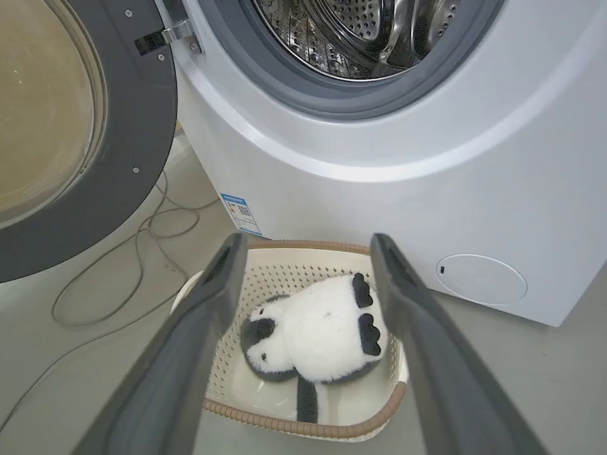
Find out if pixel column 475, row 242 is farther than 20 inches from the camera
(Y/N)

N

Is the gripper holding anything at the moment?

No, its fingers are open and nothing is held between them.

Which sits further from the lens, pixel column 96, row 308 or pixel column 571, row 422?

pixel column 96, row 308

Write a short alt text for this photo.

A gripper reaches toward a black and white plush toy in a basket below an open front-loading washing machine.

Which has the larger depth value, pixel column 398, row 134 or pixel column 535, row 345?

pixel column 535, row 345

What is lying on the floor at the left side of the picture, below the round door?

It is a thin grey cable or hose, loosely looped on the floor.

Does the camera see pixel column 311, row 274 from a shorter distance than the hinge @ column 169, row 35? (Y/N)

N

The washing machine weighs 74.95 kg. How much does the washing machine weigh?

74.95 kg

